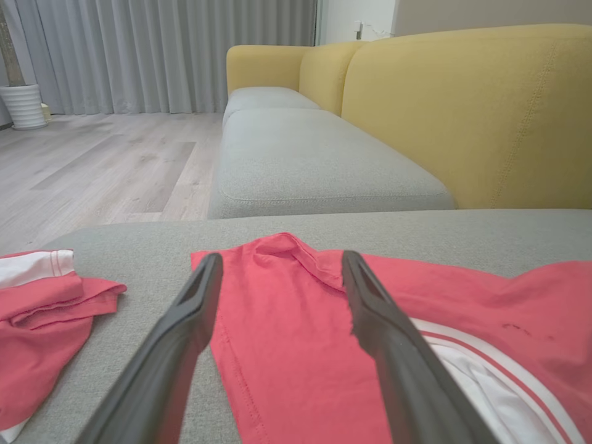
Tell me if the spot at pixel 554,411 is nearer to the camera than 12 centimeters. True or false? False.
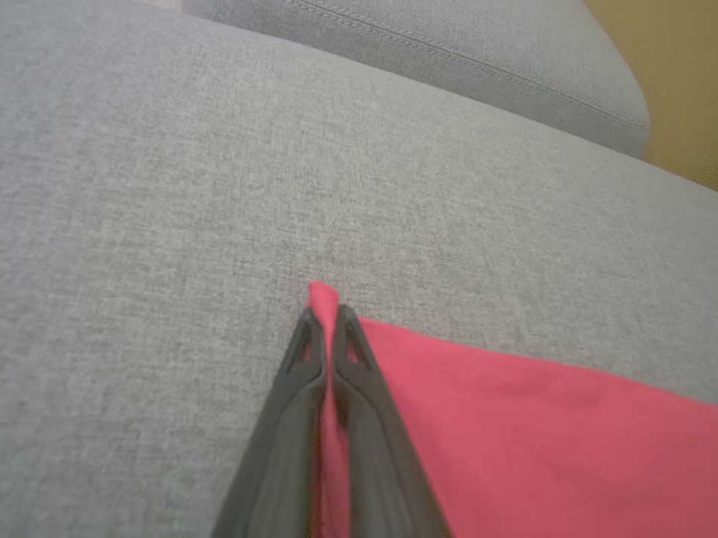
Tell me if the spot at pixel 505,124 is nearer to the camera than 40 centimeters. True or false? True.
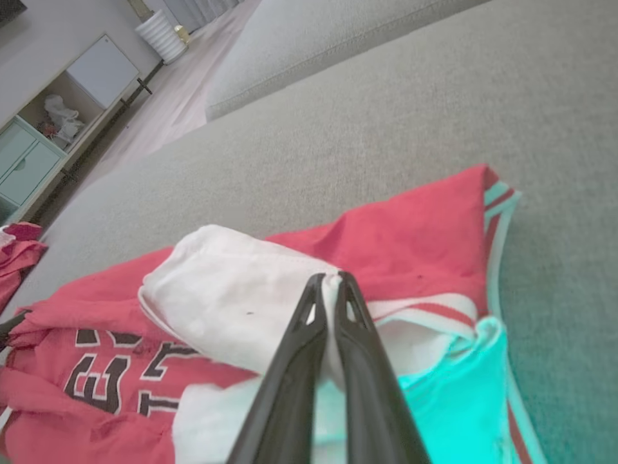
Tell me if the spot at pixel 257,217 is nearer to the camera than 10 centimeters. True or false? False.
